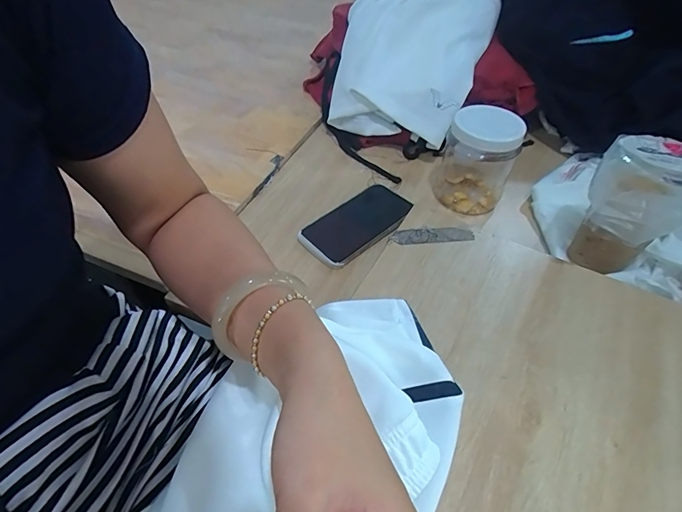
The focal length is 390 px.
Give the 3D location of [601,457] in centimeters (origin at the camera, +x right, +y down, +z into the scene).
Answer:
(20.9, 16.2, 31.5)

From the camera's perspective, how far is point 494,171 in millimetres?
602

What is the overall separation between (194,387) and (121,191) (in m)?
0.208

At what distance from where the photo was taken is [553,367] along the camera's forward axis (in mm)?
366

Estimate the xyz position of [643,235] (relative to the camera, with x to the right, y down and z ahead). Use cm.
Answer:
(30.5, -2.1, 39.7)

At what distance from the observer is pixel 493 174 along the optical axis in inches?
23.76

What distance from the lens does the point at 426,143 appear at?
64.0 cm

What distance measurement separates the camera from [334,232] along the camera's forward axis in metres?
0.526

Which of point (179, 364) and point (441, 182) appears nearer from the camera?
point (179, 364)

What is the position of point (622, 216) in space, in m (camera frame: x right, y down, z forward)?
(0.272, -0.038, 0.380)

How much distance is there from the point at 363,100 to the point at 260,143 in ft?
0.598

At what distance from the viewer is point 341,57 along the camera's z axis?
2.168 feet

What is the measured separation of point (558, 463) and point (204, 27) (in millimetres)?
1074

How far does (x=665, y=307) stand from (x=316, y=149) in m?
0.513

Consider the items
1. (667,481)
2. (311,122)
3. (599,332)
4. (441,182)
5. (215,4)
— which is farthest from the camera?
(215,4)

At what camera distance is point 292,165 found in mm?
635

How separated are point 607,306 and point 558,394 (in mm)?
125

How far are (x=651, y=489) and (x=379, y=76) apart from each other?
0.569 metres

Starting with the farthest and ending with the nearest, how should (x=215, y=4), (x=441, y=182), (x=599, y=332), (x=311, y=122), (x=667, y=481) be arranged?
(x=215, y=4) → (x=311, y=122) → (x=441, y=182) → (x=599, y=332) → (x=667, y=481)

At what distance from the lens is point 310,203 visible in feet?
1.896

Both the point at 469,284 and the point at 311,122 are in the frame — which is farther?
the point at 311,122

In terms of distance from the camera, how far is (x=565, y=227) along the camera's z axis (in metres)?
0.539
